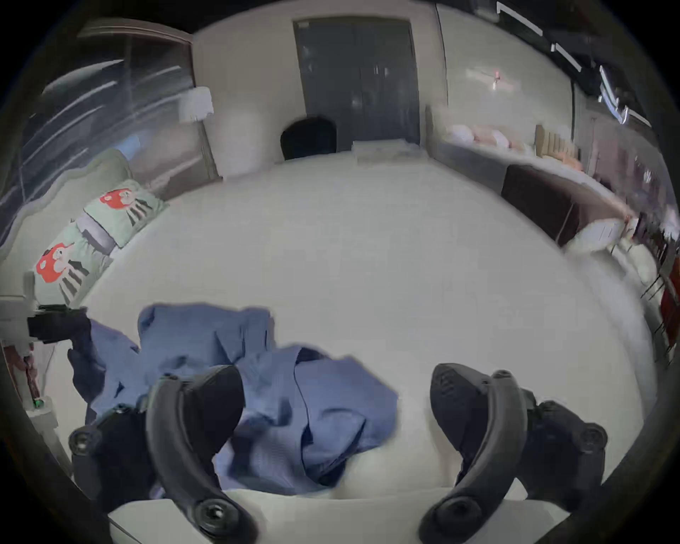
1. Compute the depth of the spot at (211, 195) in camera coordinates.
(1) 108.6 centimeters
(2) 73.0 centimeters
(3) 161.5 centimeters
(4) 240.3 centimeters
2
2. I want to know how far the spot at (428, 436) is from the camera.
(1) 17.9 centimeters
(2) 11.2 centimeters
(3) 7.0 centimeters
2
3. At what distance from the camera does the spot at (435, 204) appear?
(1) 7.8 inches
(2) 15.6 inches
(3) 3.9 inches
2
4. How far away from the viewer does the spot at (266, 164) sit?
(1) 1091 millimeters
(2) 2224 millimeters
2
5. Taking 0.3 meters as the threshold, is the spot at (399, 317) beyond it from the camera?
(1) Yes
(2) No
2
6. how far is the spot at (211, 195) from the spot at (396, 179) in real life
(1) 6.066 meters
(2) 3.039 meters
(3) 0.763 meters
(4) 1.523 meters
3
